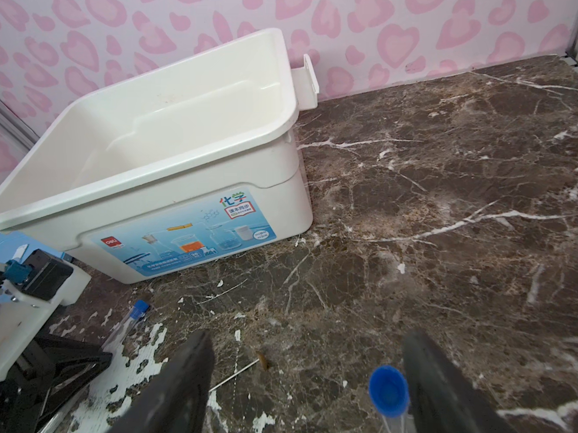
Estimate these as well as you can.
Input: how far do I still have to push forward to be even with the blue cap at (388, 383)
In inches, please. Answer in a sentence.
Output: The forward offset of the blue cap at (388, 383) from the gripper's fingertips along the tool axis is 0.3 inches.
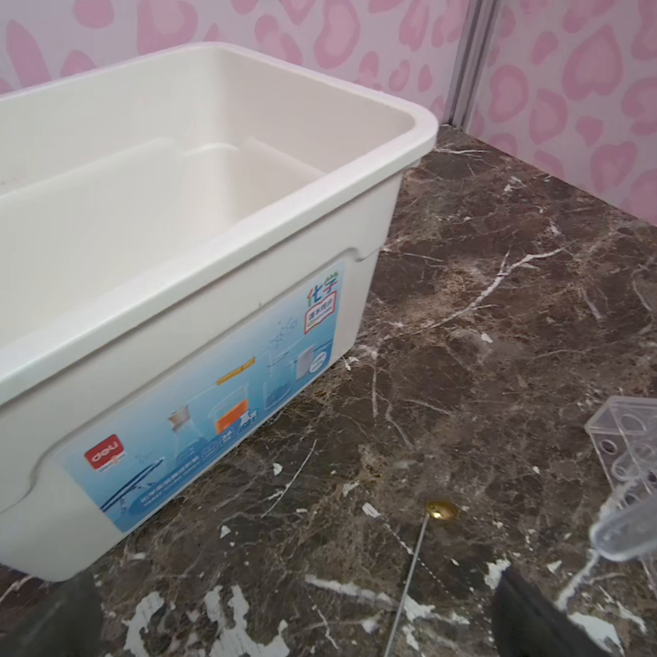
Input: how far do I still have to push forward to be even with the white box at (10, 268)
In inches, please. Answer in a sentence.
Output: The forward offset of the white box at (10, 268) from the gripper's fingertips along the tool axis is 9.3 inches.
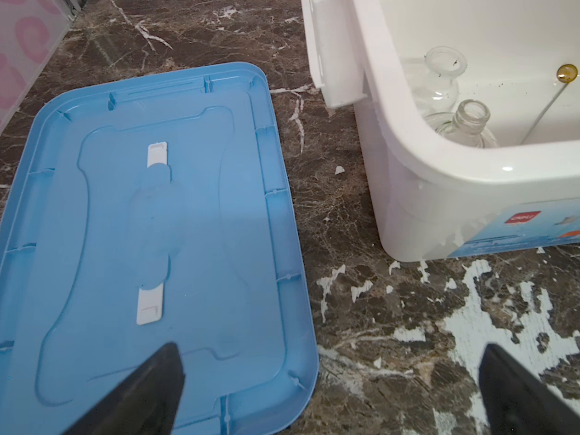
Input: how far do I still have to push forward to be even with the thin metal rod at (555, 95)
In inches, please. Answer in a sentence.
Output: The forward offset of the thin metal rod at (555, 95) from the gripper's fingertips along the tool axis is 11.3 inches.
